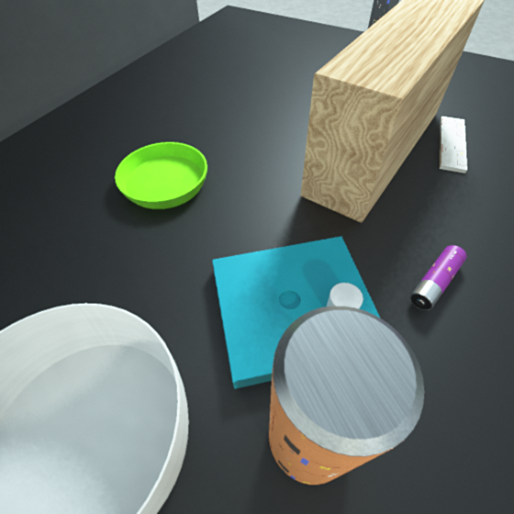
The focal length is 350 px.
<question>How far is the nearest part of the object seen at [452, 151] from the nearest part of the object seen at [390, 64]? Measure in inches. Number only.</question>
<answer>0.3</answer>
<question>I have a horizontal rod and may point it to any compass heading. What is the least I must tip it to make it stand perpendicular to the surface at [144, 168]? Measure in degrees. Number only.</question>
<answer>89</answer>
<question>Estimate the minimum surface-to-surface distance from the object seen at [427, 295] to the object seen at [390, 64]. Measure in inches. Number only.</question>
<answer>2.9</answer>
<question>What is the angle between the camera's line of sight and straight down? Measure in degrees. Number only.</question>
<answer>37</answer>
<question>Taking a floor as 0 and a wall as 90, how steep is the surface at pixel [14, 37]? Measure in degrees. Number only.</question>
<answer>90</answer>
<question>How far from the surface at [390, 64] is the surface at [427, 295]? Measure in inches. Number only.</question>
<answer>7.1</answer>
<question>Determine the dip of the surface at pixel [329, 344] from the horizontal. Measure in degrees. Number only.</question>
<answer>0</answer>
